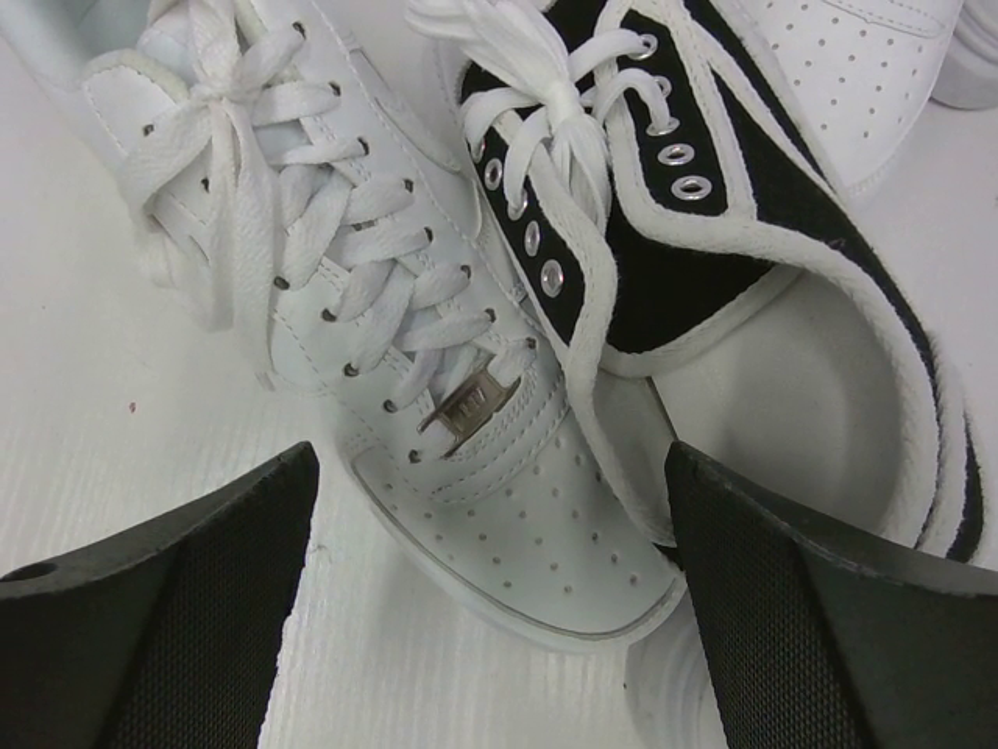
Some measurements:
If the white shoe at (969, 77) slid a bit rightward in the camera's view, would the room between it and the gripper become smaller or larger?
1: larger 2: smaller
1
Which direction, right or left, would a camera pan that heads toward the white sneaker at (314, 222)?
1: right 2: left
2
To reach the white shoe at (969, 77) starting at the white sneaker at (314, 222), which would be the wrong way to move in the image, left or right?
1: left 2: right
1
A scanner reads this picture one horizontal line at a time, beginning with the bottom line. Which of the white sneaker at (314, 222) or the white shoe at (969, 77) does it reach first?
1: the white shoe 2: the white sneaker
2
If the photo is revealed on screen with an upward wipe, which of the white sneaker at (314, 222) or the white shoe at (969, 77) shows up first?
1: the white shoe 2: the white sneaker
2
